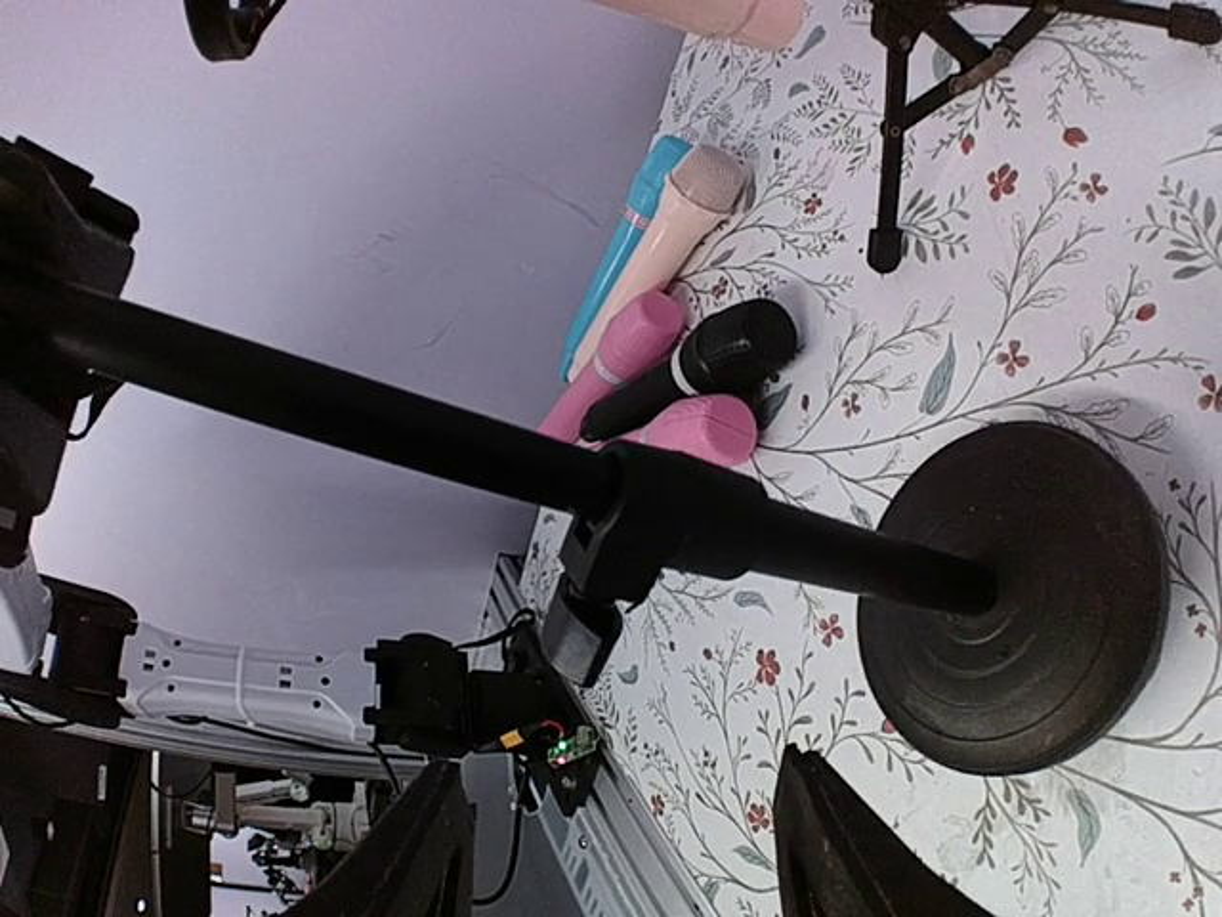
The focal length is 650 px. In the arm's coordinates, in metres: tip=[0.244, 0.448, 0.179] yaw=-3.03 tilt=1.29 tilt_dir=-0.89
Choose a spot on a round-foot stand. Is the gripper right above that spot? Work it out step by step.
Round-foot stand: at (1007, 688)
Where the gripper would land: (1034, 732)
Offset right in the picture ≈ -0.006 m
Offset up in the picture ≈ 0.015 m
Picture right, in the arm's axes = (cos(yaw), sin(yaw)) = (cos(-3.03), sin(-3.03)) = (-0.994, -0.111)
Picture up, in the arm's axes = (-sin(yaw), cos(yaw)) = (0.111, -0.994)
Move = offset right * picture right + offset up * picture up = -0.006 * (-0.994, -0.111) + 0.015 * (0.111, -0.994) = (0.008, -0.014) m
New position = tip + move = (0.244, 0.448) + (0.008, -0.014) = (0.252, 0.434) m
Distance to move = sqrt(0.008^2 + (-0.014)^2) = 0.016 m
Lined up (within 0.02 m)? 0.016 < 0.02, so yes
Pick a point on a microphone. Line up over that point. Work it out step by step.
Microphone: at (739, 344)
Where the gripper would land: (1034, 732)
Offset right in the picture ≈ -0.096 m
Offset up in the picture ≈ 0.198 m
Picture right, in the arm's axes = (cos(yaw), sin(yaw)) = (cos(-3.03), sin(-3.03)) = (-0.994, -0.111)
Picture up, in the arm's axes = (-sin(yaw), cos(yaw)) = (0.111, -0.994)
Move = offset right * picture right + offset up * picture up = -0.096 * (-0.994, -0.111) + 0.198 * (0.111, -0.994) = (0.117, -0.186) m
New position = tip + move = (0.244, 0.448) + (0.117, -0.186) = (0.361, 0.262) m
Distance to move = sqrt(0.117^2 + (-0.186)^2) = 0.220 m
Lined up before moving (within 0.02 m)? 0.220 >= 0.02, so no
